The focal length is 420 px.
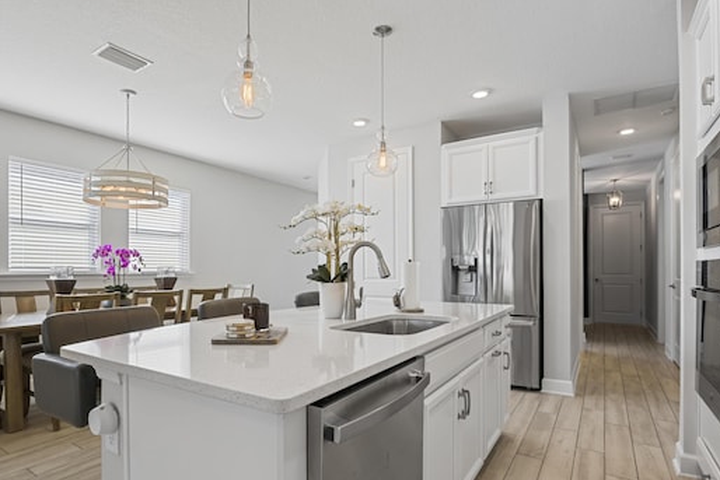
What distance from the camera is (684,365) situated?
2.38m

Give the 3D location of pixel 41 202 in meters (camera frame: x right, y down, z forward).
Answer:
(-3.36, -0.40, 4.18)

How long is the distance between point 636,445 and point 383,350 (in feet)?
7.77

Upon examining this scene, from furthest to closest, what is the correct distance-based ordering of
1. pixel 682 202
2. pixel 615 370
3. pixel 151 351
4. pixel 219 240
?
1. pixel 219 240
2. pixel 615 370
3. pixel 682 202
4. pixel 151 351

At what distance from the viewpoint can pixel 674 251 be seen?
545 centimetres

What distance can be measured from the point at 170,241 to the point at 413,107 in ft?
11.9

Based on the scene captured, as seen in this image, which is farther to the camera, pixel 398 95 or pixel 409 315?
pixel 398 95

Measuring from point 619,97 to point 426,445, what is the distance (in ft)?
13.1

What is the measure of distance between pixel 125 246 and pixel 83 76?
228cm

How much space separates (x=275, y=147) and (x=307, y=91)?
180 centimetres

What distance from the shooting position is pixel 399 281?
4699 mm

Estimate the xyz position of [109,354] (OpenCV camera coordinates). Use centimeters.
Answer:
(-73, 34, 115)

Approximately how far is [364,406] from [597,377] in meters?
4.29

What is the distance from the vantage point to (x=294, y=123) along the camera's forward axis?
459cm

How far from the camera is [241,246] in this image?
665cm

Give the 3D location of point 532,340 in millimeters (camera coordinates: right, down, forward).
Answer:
(1538, 912, 3866)

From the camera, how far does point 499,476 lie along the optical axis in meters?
2.20

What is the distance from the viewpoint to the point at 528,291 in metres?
3.93

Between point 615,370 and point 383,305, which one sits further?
point 615,370

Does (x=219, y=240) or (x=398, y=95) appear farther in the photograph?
(x=219, y=240)

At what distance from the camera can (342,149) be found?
527cm

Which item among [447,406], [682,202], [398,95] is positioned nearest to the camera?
[447,406]

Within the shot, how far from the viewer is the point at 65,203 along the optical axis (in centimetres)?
439
